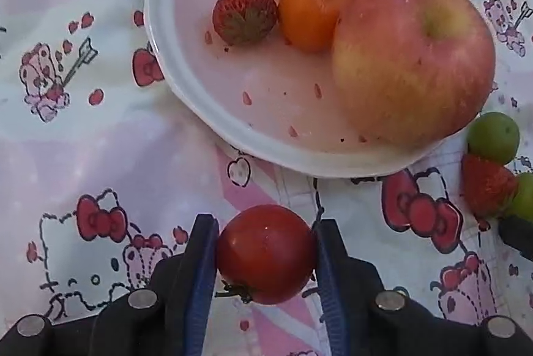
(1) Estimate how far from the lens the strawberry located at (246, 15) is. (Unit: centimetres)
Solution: 18.6
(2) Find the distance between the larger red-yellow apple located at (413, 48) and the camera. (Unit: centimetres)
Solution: 13.8
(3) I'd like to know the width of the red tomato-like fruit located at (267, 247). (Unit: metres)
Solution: 0.030
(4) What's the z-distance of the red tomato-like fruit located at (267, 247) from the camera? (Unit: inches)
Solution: 4.3
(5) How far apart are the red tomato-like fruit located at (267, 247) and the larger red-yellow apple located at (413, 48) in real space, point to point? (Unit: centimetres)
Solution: 9.3
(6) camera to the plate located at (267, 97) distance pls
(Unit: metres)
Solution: 0.202
